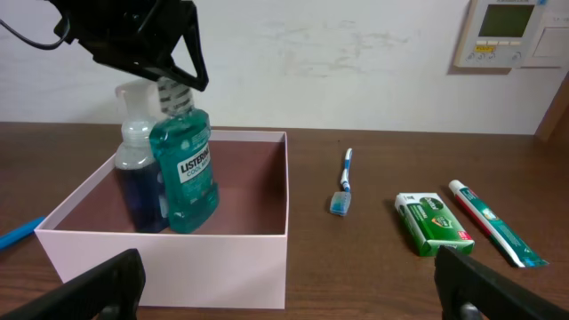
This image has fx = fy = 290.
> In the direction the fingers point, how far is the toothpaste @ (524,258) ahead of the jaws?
approximately 16.6 centimeters
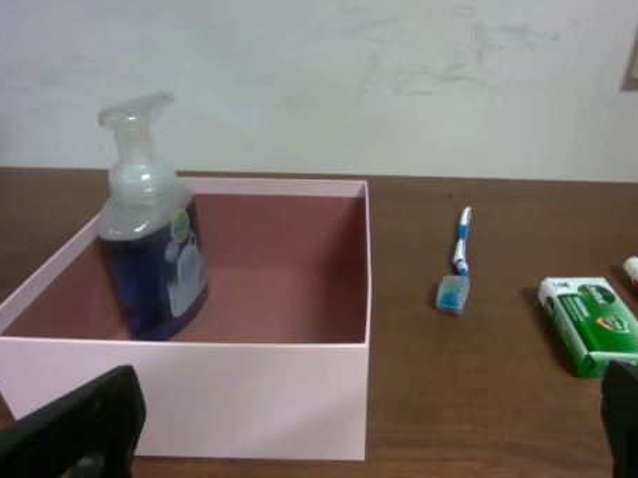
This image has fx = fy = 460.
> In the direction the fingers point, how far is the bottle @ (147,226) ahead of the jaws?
approximately 19.7 centimeters
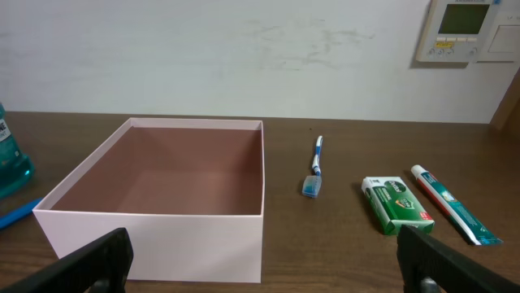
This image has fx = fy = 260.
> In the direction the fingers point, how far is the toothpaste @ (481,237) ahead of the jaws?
approximately 16.5 centimeters
